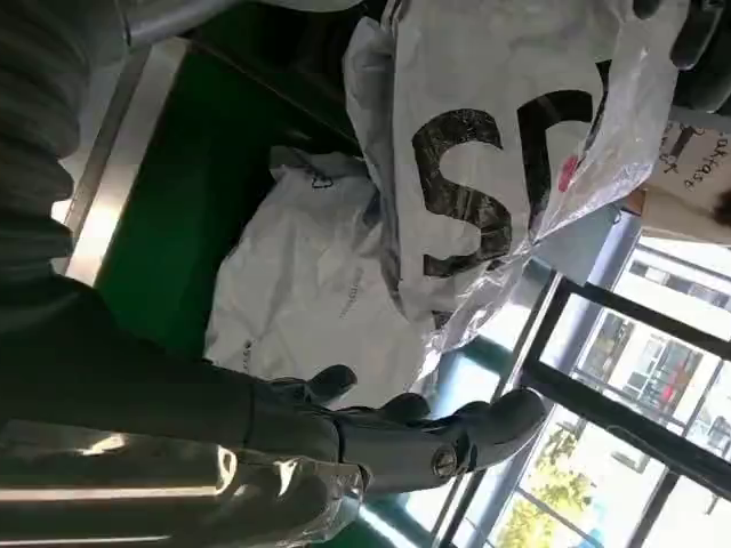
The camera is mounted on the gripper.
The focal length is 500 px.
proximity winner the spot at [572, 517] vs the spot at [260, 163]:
The spot at [260, 163].
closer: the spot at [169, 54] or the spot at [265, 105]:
The spot at [169, 54].
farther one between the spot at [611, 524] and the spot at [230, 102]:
The spot at [611, 524].
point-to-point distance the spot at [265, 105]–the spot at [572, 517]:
313.6 centimeters.
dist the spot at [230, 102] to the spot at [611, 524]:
310.8 centimeters.
